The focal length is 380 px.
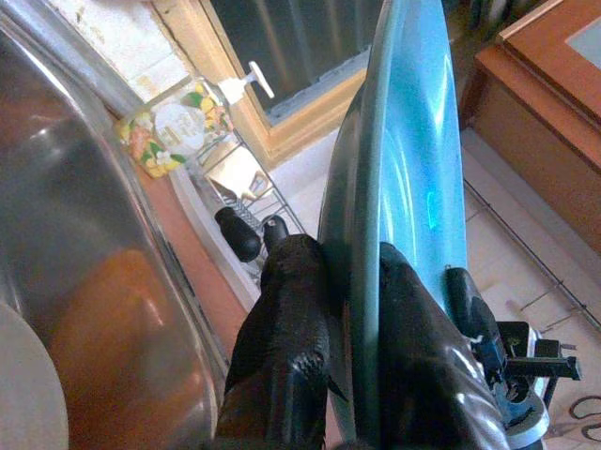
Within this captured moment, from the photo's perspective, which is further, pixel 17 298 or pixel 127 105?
pixel 127 105

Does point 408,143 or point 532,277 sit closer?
point 408,143

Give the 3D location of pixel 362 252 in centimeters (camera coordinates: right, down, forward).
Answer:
(1.0, 0.5, 6.8)

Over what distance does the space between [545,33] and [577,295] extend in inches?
22.88

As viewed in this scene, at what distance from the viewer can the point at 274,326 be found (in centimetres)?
6.2

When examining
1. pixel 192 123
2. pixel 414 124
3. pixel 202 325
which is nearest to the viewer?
pixel 414 124

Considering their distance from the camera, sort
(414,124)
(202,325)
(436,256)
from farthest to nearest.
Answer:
(202,325), (436,256), (414,124)

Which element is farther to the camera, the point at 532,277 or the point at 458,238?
the point at 532,277

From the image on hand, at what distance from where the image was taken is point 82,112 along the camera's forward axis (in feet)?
1.141

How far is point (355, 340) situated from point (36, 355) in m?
0.252

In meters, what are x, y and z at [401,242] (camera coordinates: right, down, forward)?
(0.048, 0.007, 0.185)

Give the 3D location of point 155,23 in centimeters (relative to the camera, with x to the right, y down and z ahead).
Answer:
(-17.9, -24.7, 45.0)

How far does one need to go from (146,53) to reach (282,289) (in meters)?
0.504

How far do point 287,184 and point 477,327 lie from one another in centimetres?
71.0

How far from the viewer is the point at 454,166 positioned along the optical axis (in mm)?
212

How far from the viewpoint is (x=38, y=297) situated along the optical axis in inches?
12.88

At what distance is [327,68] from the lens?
80.2 cm

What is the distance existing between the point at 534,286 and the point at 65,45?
0.994 meters

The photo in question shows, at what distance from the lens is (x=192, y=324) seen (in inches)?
12.02

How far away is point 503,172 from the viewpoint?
94.7 cm

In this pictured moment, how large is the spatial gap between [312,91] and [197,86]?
439 mm

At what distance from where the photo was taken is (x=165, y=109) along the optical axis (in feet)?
1.374

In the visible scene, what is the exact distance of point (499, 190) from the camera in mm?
941
